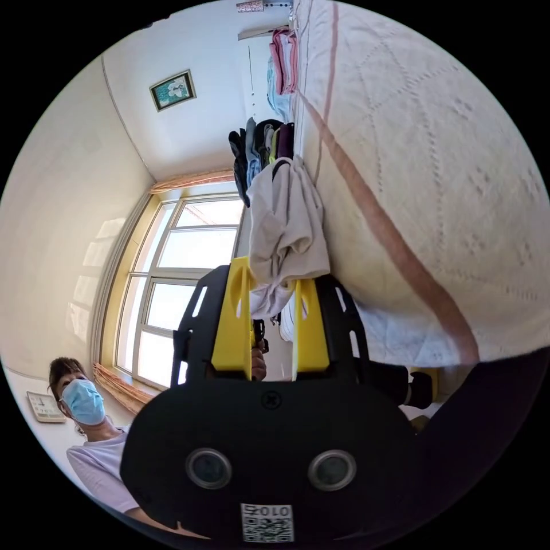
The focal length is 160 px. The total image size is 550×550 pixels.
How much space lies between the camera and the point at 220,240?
6.798 ft

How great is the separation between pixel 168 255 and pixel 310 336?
8.324 ft

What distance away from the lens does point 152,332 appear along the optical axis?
1.636m

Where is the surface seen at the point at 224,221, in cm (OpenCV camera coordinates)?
(-73.7, -86.9, 220.4)

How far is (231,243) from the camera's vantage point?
2038mm

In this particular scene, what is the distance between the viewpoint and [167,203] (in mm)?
2402

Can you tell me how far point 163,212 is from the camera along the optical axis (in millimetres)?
2377

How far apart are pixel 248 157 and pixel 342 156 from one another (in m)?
0.658

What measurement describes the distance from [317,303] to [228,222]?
2377 millimetres

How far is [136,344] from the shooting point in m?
1.545

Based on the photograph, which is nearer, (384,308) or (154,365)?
(384,308)

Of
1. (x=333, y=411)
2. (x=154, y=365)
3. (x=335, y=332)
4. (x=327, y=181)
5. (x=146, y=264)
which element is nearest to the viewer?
(x=333, y=411)

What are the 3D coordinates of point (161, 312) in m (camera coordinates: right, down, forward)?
(-1.451, 0.406, 1.741)

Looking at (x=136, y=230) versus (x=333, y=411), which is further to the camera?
(x=136, y=230)

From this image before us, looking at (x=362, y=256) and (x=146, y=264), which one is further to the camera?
(x=146, y=264)

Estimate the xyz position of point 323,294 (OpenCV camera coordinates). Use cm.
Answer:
(2.8, 0.8, 8.9)

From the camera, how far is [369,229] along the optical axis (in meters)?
0.070

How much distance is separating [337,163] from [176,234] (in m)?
2.691

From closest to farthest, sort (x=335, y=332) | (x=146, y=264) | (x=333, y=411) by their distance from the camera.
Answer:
(x=333, y=411), (x=335, y=332), (x=146, y=264)

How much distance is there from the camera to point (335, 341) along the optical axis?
0.068 meters

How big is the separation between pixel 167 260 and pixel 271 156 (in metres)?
2.108

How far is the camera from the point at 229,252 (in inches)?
78.32

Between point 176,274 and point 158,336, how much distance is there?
32.32 inches
